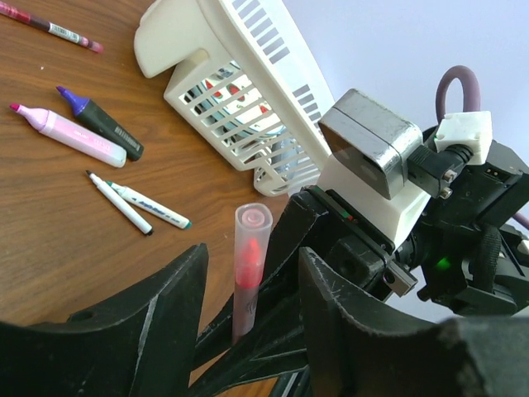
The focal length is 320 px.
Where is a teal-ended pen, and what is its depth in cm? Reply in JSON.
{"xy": [129, 194], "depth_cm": 33.0}
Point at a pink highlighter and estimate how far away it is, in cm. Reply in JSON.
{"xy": [46, 121], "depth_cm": 27.6}
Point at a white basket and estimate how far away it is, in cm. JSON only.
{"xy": [249, 86], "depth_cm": 40.7}
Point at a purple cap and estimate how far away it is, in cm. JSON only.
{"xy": [78, 102], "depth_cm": 31.0}
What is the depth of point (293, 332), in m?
0.169
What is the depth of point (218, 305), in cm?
39.4
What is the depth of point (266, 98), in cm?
41.3
